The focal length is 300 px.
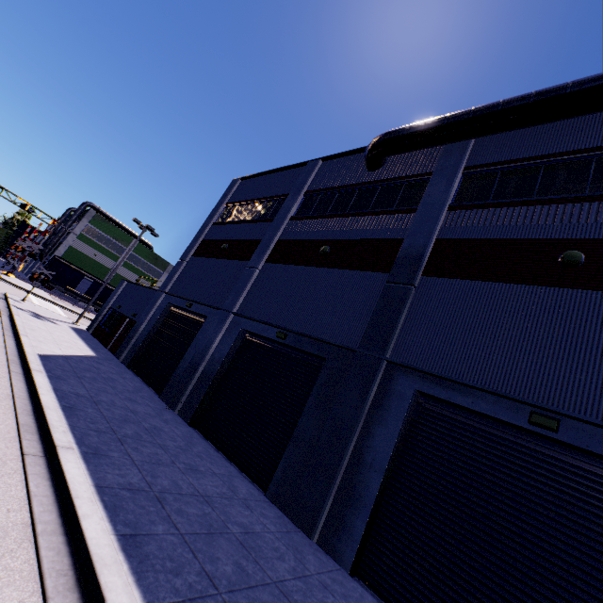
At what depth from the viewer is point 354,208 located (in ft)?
44.4

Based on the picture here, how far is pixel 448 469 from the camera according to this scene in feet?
23.0

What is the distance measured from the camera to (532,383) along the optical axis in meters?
6.67

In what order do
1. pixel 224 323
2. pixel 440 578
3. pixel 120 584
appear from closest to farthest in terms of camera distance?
1. pixel 120 584
2. pixel 440 578
3. pixel 224 323

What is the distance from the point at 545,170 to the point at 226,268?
14.3m

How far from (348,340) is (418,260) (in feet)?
11.4

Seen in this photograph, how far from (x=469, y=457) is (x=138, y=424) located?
30.0ft

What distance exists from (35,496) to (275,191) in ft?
56.2

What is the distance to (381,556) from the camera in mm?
6895

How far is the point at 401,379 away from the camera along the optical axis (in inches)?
328

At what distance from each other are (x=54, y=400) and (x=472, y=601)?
1033 centimetres

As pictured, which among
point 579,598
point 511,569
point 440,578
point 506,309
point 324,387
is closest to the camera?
point 579,598

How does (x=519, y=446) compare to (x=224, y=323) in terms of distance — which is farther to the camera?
(x=224, y=323)

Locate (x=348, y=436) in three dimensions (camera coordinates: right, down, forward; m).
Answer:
(1.26, 3.65, 8.15)

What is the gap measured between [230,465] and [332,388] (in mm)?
4165

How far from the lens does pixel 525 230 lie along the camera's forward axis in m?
8.52

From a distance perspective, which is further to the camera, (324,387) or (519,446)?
(324,387)

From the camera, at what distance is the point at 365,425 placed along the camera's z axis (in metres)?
8.26

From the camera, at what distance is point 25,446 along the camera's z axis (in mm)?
5691

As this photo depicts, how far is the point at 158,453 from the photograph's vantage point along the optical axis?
786cm

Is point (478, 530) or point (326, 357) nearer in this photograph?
point (478, 530)

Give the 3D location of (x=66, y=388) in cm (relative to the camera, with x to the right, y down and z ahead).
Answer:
(-711, 264, 912)

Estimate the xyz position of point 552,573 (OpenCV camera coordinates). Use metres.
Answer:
(4.51, 4.88, 5.41)
